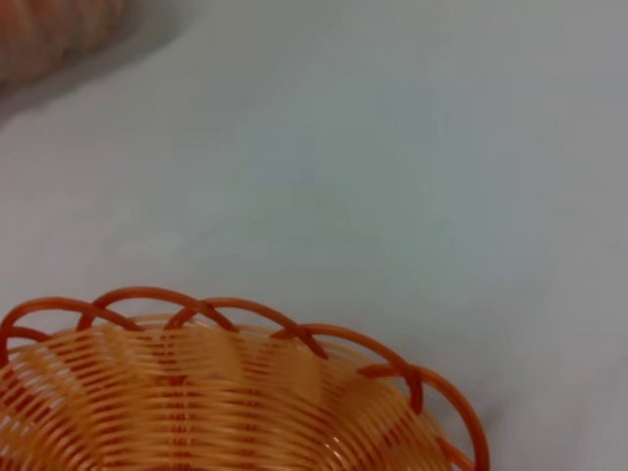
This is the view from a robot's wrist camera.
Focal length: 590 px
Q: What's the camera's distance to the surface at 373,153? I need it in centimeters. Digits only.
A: 23.2
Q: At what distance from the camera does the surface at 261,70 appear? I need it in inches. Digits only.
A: 9.6
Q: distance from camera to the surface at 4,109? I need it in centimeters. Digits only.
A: 24.5
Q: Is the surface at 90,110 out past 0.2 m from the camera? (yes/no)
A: Yes.
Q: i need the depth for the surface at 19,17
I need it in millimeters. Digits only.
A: 221
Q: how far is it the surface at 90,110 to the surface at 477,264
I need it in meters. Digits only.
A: 0.165
